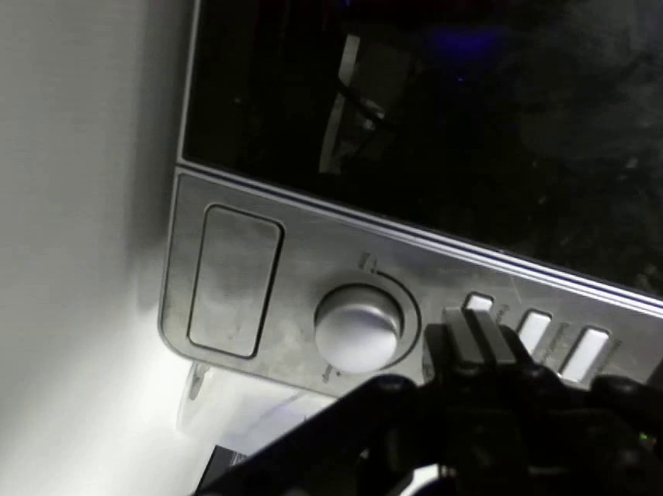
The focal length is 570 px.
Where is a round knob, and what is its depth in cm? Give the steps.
Position in the image: (359, 318)
Endpoints: (358, 285), (358, 373)
Apparent span = 373 - 285 = 88 px
Real span ≈ 3.2 cm
Depth = focal length · real span / apparent span = 570 · 3.2 / 88 = 20.7 cm
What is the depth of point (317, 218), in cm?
19.1
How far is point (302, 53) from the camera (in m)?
0.168
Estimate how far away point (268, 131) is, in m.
0.179
